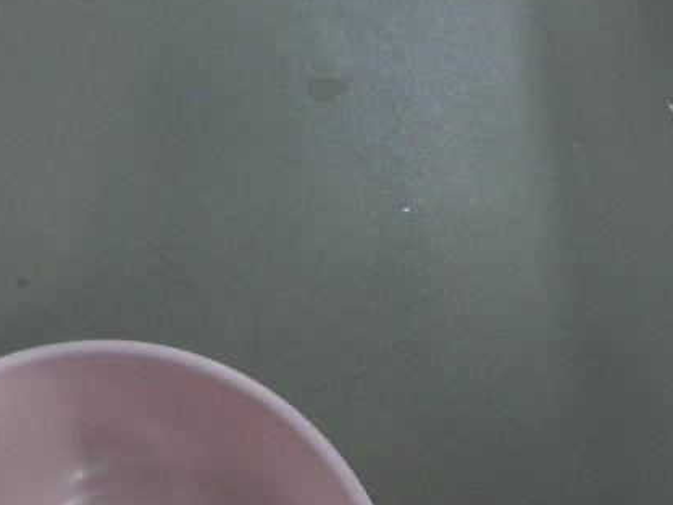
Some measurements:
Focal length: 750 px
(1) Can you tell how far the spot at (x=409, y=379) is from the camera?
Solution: 21.4 centimeters.
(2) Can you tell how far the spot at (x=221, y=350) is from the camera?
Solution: 21.9 centimeters.
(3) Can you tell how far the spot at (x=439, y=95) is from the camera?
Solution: 24.1 centimeters.
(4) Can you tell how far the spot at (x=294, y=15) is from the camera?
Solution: 25.2 centimeters.
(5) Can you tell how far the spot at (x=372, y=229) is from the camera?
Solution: 22.8 centimeters.
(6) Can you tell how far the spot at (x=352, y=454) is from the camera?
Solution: 20.9 centimeters.
